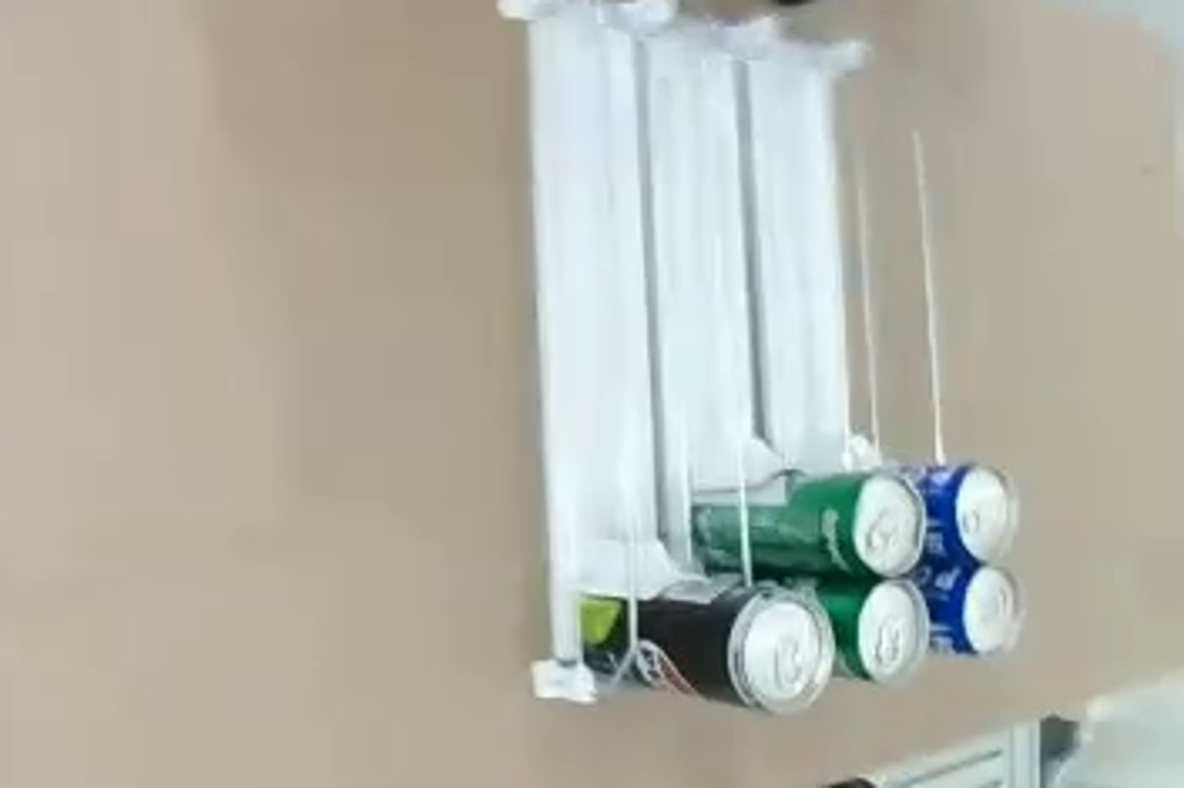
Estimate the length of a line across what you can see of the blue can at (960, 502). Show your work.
True span ≈ 5.0 cm
Edges: (960, 464), (960, 561)
Apparent span = 561 - 464 = 97 px
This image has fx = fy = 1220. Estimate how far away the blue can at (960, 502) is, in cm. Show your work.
Depth = focal length · true span / apparent span = 1220 · 5.0 / 97 = 62.9 cm
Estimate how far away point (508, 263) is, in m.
0.61
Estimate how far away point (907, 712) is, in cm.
79.6
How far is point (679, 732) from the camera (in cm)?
67.5
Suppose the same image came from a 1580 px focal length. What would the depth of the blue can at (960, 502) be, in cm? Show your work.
Depth = focal length · true span / apparent span = 1580 · 5.0 / 97 = 81.4 cm
